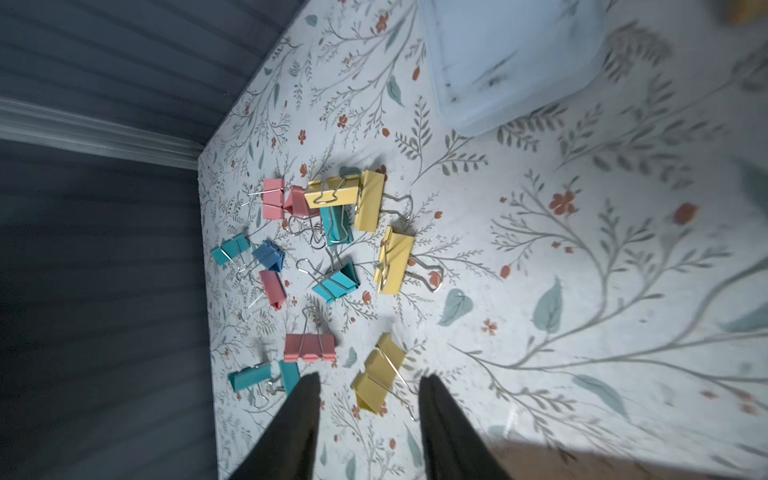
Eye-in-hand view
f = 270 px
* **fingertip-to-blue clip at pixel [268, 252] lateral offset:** left by 147mm
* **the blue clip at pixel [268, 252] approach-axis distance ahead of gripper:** 260mm
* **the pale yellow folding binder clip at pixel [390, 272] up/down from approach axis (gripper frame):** down by 40mm
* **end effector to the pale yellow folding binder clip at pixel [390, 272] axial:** 127mm
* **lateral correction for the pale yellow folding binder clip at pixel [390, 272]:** right
